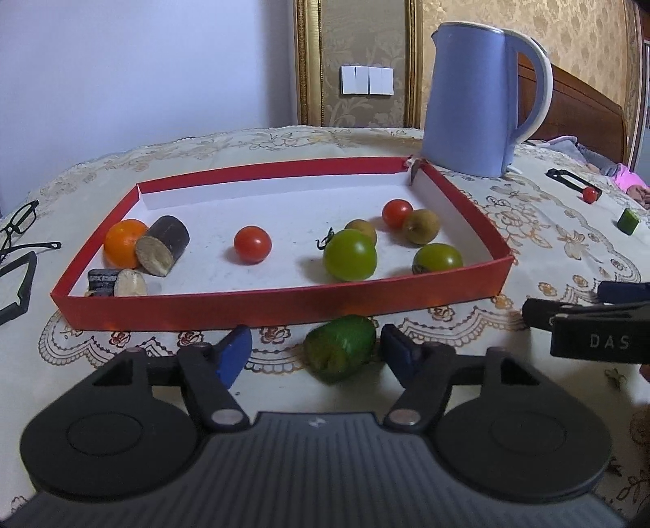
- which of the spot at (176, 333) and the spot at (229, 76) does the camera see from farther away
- The spot at (229, 76).
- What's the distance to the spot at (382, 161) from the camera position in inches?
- Roughly 12.2 in from the viewpoint.
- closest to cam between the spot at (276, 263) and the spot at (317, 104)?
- The spot at (276, 263) is nearer.
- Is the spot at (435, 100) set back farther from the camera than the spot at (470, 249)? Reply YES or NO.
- YES
